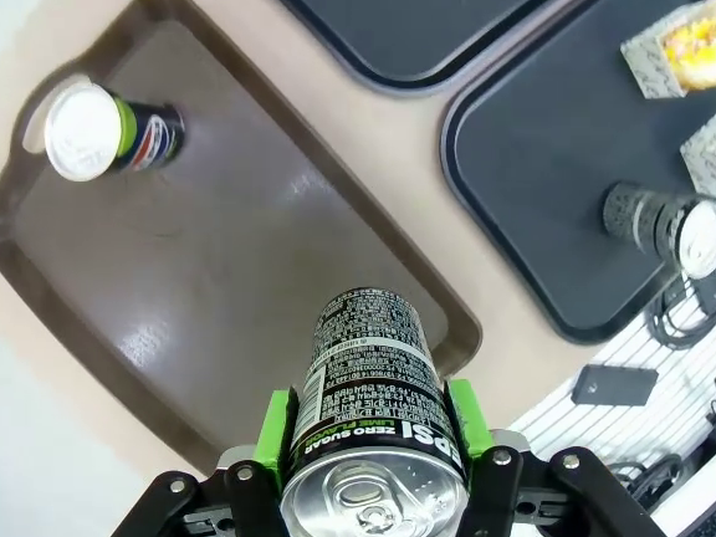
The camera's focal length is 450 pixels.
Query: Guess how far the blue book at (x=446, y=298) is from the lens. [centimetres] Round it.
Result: can't see any blue book
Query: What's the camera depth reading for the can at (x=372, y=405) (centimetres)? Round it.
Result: 11
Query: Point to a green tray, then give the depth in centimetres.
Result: green tray not visible
